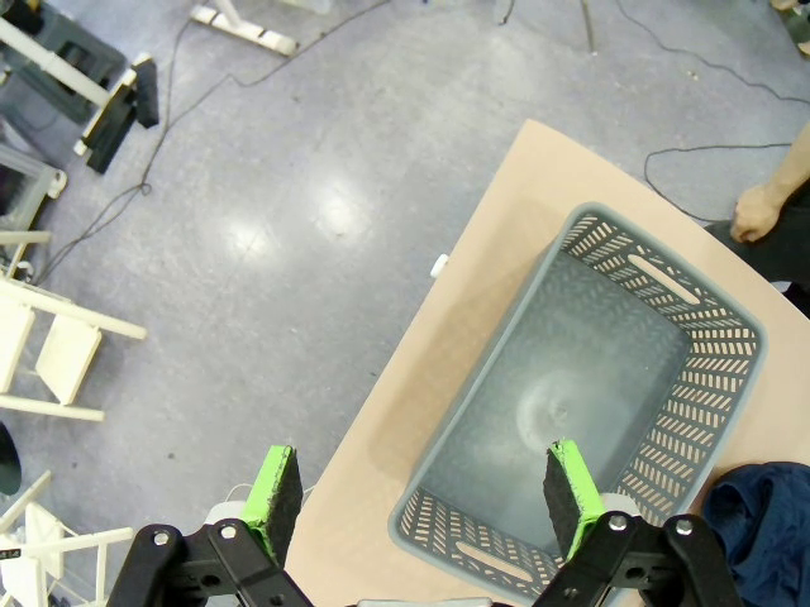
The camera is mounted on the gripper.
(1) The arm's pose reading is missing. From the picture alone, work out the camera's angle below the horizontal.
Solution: 86 degrees.
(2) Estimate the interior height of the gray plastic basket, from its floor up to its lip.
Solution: 121mm.
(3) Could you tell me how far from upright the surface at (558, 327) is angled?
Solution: 89 degrees.
